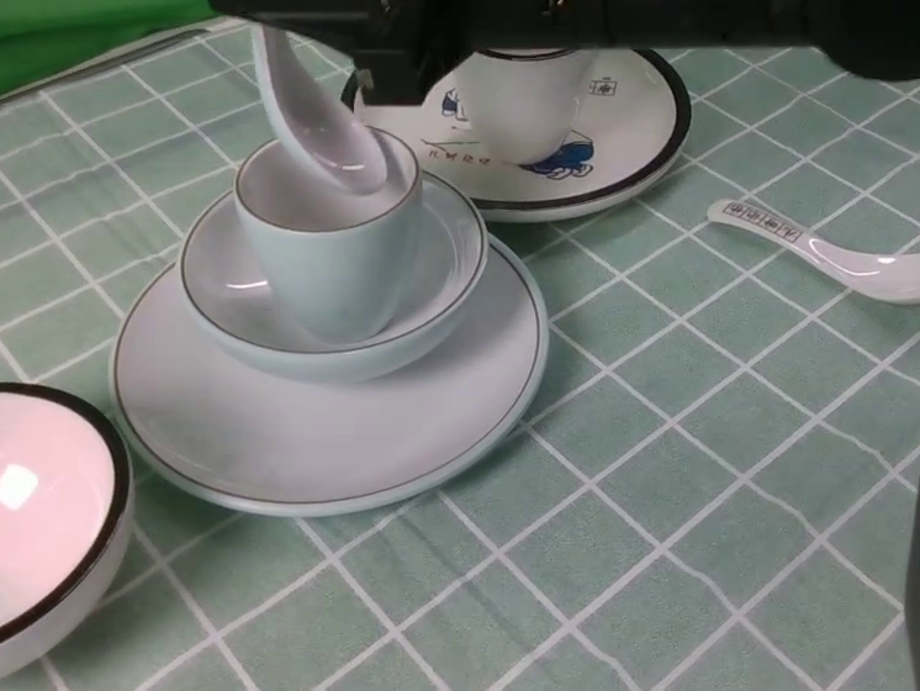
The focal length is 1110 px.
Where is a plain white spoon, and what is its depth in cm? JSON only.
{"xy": [913, 279], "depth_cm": 51.7}
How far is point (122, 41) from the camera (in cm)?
66.8
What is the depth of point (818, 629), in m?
0.400
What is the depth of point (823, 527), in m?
0.433
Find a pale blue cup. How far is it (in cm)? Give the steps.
Pixel: (332, 238)
Edge pixels: (252, 249), (420, 229)
Size in the image = √((420 − 252)² + (249 − 229)²) = 169 px
True size ≈ 6.5 cm
Distance = focal length × true size ÷ size in the image = 1110 × 6.5 ÷ 169 = 42.7 cm
